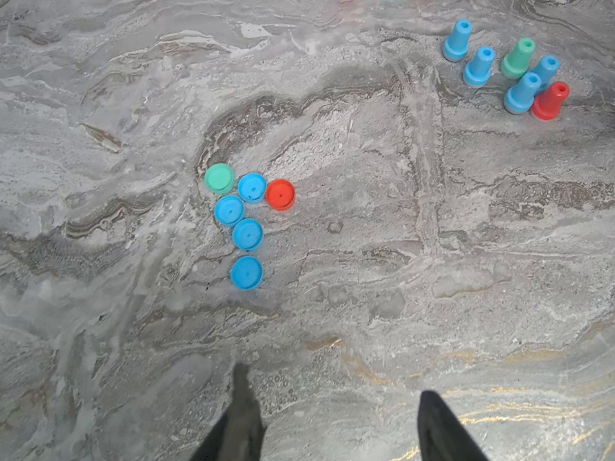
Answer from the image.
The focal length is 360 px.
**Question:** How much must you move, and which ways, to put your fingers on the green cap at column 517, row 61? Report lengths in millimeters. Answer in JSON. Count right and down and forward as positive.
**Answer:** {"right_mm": 178, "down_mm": -53, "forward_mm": 316}

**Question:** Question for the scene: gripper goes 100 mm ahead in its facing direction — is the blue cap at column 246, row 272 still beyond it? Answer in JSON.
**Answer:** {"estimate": true}

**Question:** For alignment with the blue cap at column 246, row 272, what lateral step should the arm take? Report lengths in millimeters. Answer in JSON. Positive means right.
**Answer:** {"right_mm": -77}

